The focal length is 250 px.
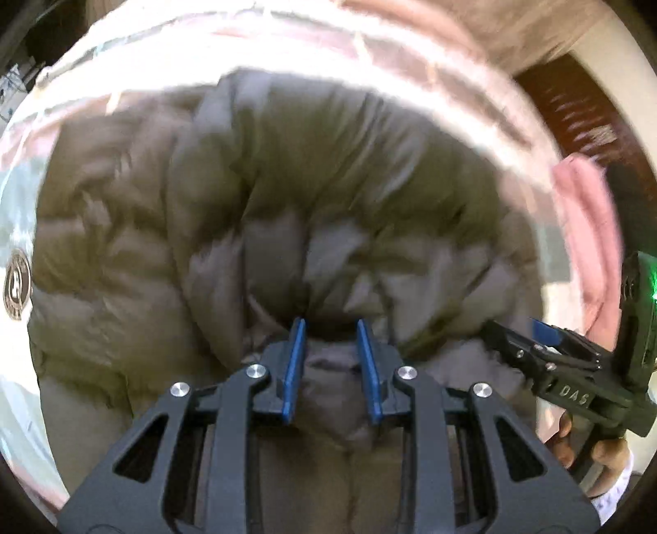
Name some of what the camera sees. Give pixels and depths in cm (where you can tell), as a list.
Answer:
- bed cover [288,54]: 31.6 cm
- pink garment [583,214]
- large olive-brown puffer jacket [255,197]

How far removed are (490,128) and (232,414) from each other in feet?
2.358

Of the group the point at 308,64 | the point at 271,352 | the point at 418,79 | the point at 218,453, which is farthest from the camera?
the point at 418,79

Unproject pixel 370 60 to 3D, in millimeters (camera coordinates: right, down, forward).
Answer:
(87, -414, 394)

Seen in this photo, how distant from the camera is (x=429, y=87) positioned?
1.406 ft

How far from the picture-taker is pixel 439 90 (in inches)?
17.47

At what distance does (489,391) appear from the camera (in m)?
0.061

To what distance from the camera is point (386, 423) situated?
6.4 centimetres

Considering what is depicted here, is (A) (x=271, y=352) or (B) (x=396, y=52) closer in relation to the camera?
(A) (x=271, y=352)

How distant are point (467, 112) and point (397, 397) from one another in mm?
635

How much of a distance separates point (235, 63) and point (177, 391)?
0.404 meters

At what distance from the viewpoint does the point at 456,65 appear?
0.584 meters

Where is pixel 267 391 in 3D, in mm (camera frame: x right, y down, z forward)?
(-20, 41, 71)

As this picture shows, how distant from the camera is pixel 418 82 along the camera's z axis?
0.420 metres

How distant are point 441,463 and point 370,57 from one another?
601 mm

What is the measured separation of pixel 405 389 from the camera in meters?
0.071

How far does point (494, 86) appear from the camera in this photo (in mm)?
685
